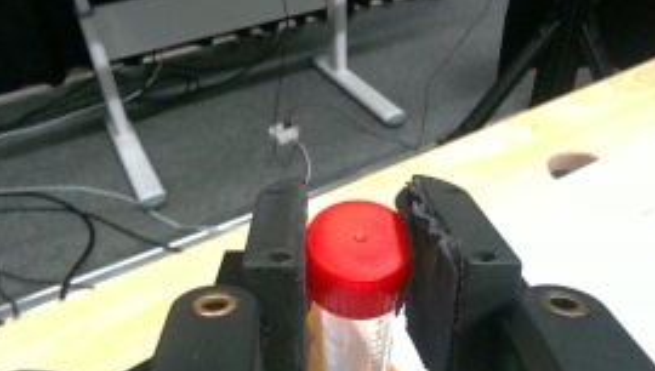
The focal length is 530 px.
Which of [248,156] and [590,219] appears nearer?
[590,219]

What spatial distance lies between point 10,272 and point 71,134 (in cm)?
59.6

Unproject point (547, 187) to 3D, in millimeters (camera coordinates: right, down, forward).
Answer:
(150, 2, 366)

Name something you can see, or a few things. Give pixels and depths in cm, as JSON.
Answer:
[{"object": "red cap", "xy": [357, 253], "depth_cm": 8.5}]

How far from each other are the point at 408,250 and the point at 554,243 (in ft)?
0.871

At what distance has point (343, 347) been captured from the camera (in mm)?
94

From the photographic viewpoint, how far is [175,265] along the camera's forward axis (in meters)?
0.343

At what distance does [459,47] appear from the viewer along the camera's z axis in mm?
2007

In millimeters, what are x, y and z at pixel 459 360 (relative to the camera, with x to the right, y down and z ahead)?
(19, 25, 76)

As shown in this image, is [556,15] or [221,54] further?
[221,54]

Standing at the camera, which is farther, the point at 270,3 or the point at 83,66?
the point at 83,66

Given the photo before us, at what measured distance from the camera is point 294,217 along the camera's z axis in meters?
0.087

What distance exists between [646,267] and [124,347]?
30.1 cm

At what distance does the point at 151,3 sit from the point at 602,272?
4.670 feet

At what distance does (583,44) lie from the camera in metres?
1.426

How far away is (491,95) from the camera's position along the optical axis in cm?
148.9

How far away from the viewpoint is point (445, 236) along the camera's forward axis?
0.261ft

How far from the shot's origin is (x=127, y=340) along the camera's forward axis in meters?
0.296
